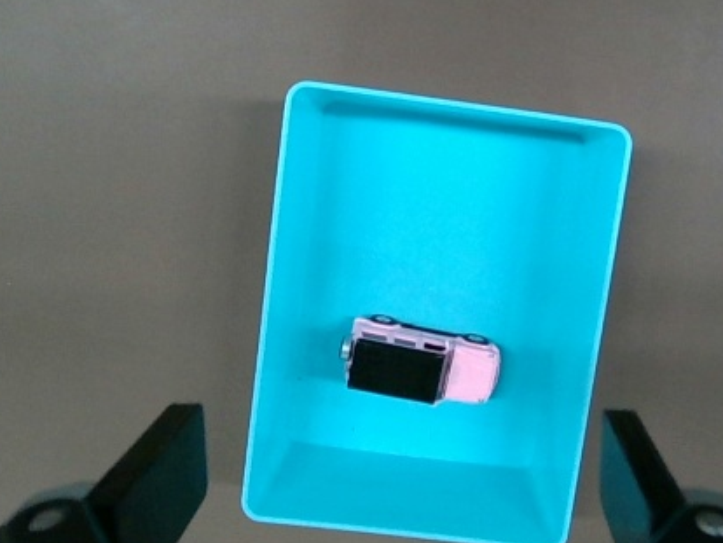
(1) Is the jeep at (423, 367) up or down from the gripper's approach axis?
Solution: Down.
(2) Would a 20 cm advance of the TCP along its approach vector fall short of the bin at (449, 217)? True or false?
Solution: True.
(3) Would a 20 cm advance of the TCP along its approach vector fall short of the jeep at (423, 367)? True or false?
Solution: True.
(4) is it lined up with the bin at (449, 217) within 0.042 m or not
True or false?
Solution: True.
